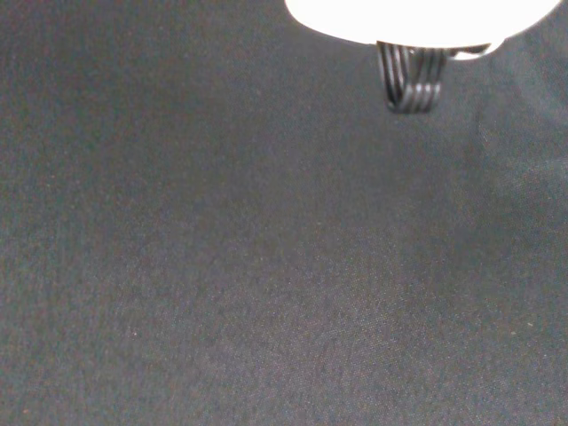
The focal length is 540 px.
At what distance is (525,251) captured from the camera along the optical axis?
0.21 meters

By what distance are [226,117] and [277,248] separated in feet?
0.18

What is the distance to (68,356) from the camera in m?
0.21

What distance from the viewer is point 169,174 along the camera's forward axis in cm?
21.4

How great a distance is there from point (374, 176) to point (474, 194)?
39mm

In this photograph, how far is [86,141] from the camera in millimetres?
214

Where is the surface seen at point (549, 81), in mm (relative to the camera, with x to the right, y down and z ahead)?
(101, -51, 210)

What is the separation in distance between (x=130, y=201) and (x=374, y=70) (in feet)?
0.35

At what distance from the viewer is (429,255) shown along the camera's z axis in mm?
212

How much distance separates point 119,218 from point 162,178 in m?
0.02

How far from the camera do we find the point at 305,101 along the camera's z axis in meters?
0.21

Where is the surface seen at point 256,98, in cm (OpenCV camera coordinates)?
(-1.2, -4.5, 21.2)

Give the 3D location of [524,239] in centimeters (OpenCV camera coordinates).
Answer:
(9.2, 1.0, 21.1)

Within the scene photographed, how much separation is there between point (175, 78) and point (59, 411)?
0.14m

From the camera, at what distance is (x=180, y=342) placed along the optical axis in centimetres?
21.4

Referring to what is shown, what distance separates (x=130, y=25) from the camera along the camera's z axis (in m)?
0.21

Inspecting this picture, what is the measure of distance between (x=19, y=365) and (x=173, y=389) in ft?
0.20

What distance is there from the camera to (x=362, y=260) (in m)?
0.21
